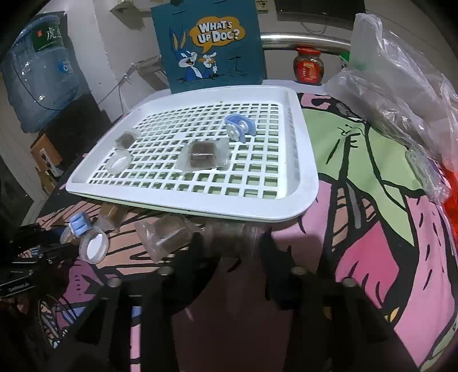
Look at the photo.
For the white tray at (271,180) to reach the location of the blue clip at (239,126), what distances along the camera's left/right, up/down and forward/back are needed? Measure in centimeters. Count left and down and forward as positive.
2.6, -6.1, 2.8
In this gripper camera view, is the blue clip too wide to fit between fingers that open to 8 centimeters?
No.
